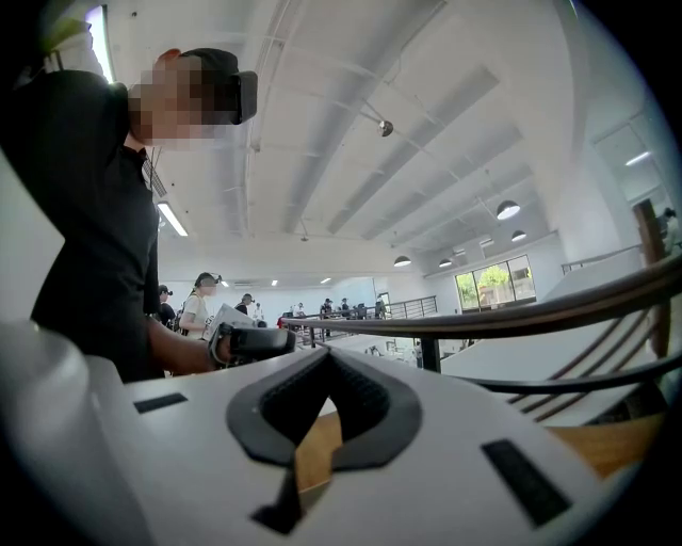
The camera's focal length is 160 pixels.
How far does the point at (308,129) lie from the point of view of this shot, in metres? 1.99 meters
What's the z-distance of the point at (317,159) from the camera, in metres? 2.59 meters
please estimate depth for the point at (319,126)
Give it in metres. 1.96 meters
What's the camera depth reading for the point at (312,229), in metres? 4.97 meters
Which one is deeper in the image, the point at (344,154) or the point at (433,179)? The point at (433,179)
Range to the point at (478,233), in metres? 4.49 meters
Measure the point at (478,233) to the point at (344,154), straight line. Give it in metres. 5.26 meters
